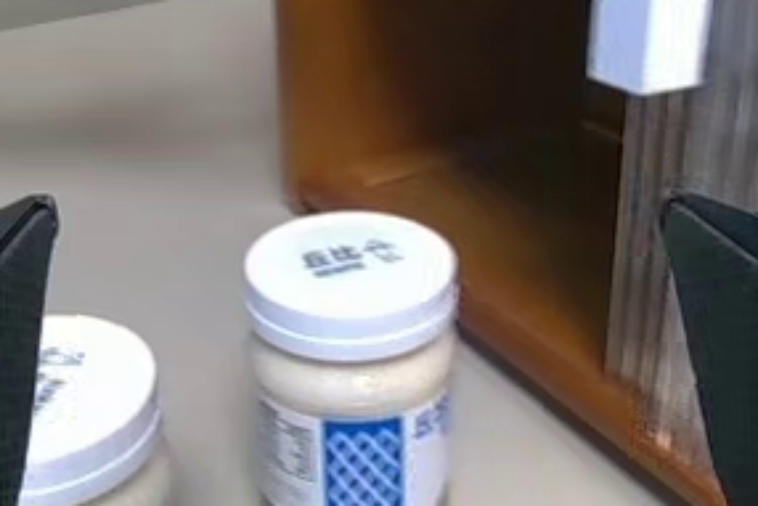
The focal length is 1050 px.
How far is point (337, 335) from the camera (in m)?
0.25
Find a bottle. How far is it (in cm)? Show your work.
Position in the image: (351, 290)
Endpoints: (258, 402), (446, 402)
Size in pixels = 446 − 258 = 188 px
Physical size ≈ 4.8 cm
Distance from the camera = focal length × physical size ÷ size in pixels = 1050 × 4.8 ÷ 188 = 26.8 cm
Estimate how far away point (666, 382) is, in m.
0.29
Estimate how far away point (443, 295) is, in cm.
25.9
